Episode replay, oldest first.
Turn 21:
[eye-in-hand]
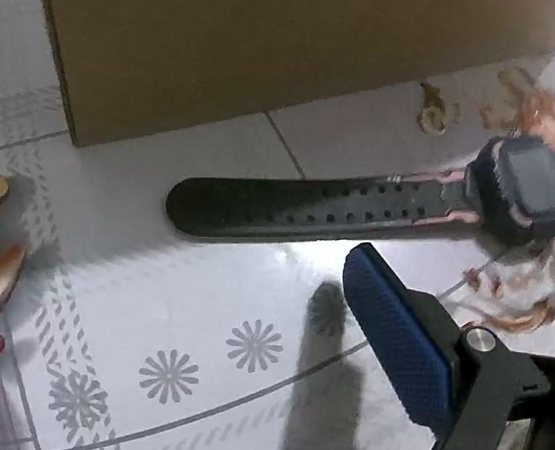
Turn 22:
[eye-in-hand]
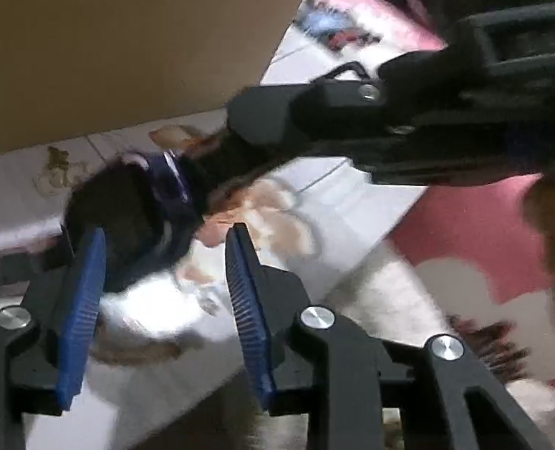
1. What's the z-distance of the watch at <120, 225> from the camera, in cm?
12.7 centimeters
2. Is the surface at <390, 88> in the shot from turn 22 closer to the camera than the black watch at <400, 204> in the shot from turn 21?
Yes
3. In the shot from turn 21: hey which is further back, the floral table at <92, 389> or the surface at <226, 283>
The surface at <226, 283>
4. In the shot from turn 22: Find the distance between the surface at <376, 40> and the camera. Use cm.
42.1 centimeters
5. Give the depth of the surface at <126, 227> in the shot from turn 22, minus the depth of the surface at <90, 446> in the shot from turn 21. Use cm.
3.3 centimeters
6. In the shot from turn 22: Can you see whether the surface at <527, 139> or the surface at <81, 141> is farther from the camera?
The surface at <81, 141>
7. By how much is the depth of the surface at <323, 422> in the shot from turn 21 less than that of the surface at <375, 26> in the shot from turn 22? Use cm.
35.7 centimeters
